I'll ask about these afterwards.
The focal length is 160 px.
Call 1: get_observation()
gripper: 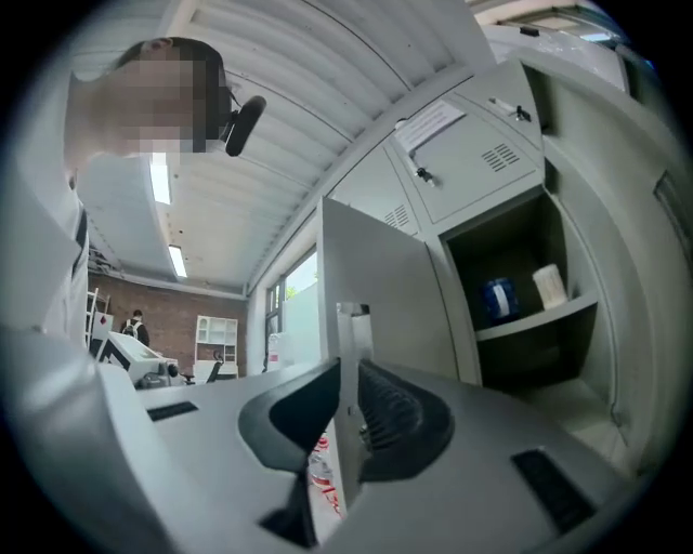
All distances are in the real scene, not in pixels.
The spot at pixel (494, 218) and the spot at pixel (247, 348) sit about 4.8 m from each other.
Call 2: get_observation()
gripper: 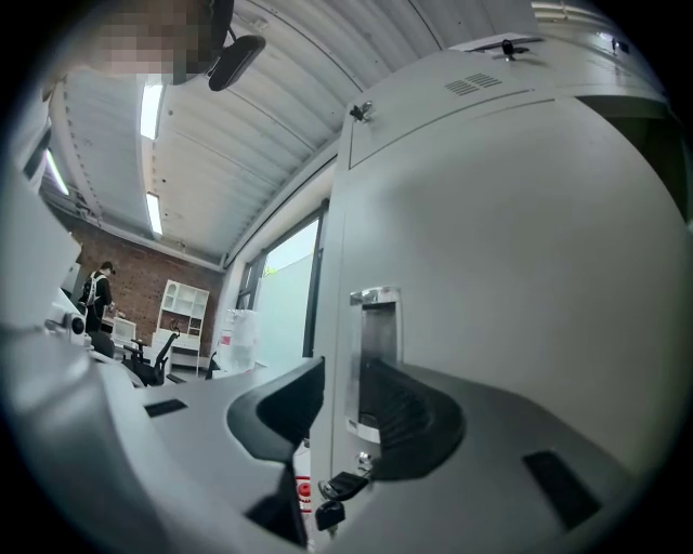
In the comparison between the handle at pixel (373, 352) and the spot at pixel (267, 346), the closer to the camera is the handle at pixel (373, 352).
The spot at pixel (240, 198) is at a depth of 1.9 m.
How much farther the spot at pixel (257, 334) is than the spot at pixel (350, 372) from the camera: 0.9 m.
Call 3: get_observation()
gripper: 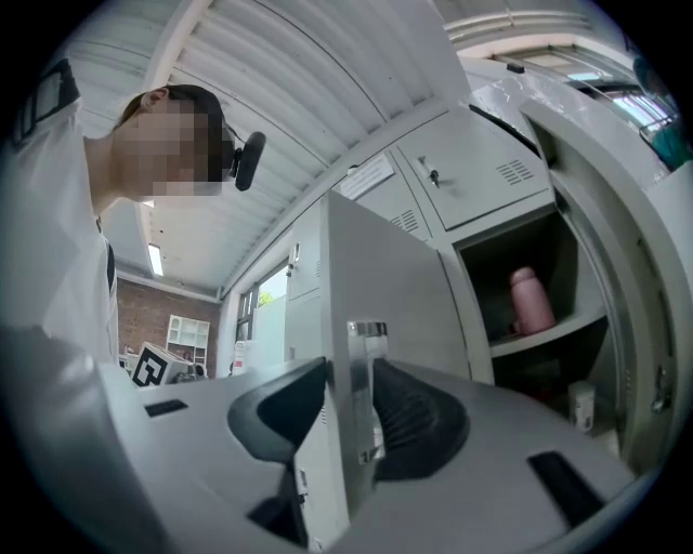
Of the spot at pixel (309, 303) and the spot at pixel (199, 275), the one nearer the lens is the spot at pixel (309, 303).
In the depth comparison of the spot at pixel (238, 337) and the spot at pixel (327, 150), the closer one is the spot at pixel (327, 150).
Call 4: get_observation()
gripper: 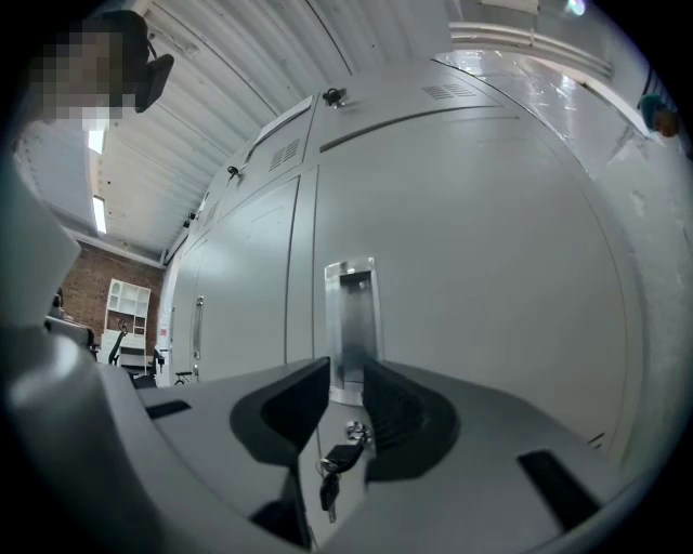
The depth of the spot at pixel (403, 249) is 0.1 m.
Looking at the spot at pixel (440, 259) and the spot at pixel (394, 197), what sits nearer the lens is the spot at pixel (440, 259).
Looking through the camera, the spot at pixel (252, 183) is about 0.3 m away.
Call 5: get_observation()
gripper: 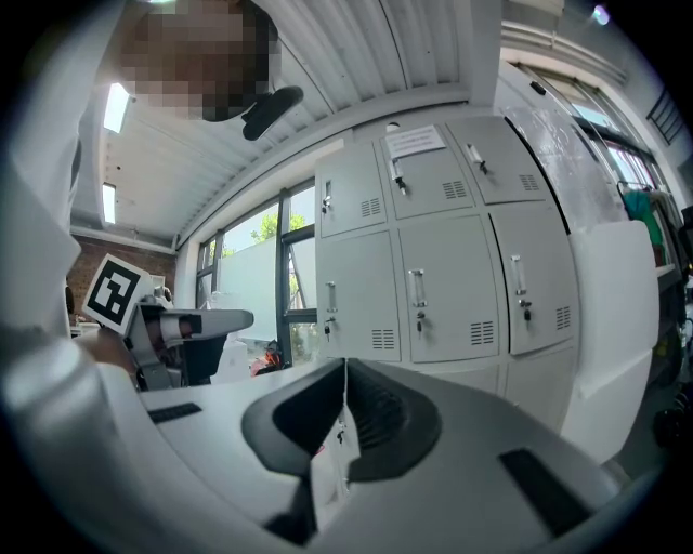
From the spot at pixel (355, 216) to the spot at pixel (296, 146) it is 1.5 m.
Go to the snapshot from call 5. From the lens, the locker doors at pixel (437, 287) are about 0.4 m away.
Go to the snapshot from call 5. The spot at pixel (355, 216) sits 0.6 m from the camera.
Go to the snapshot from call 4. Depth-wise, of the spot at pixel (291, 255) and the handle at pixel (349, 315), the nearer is the handle at pixel (349, 315).
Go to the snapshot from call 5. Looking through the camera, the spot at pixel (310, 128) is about 1.3 m away.
